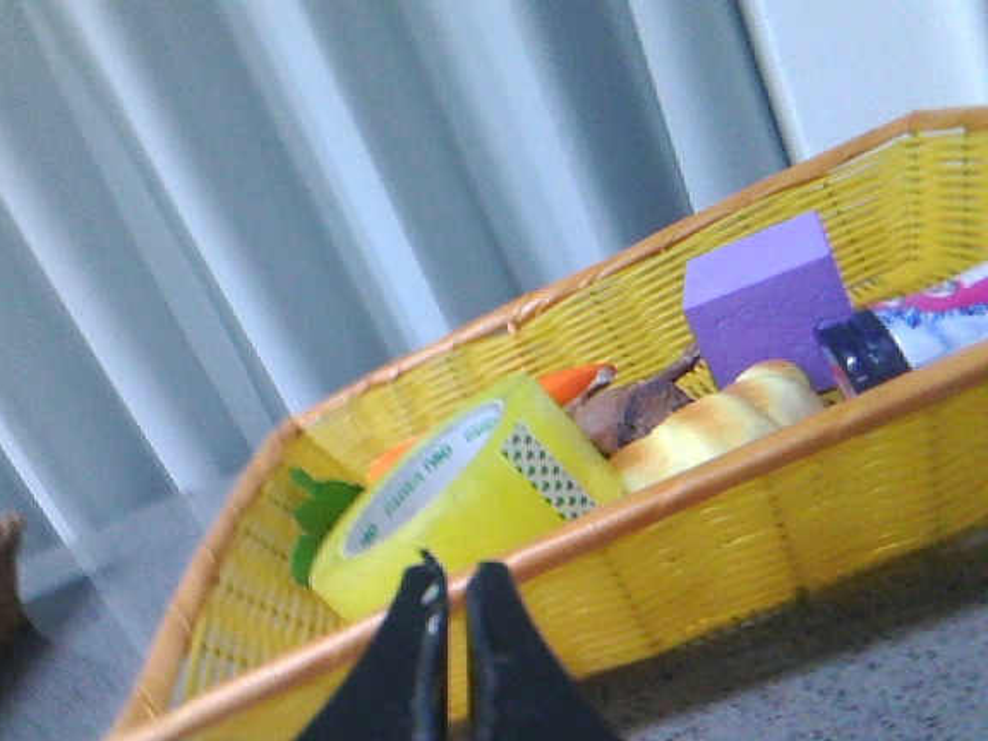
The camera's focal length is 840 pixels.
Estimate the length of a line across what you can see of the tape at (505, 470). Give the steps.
True span ≈ 11.0 cm
Opposite edges: (316, 559), (578, 428)
Span in pixels = √((578 - 316)² + (559 - 428)²) = 293 px
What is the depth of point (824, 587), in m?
0.255
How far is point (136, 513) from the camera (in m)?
0.770
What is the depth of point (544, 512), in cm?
26.9
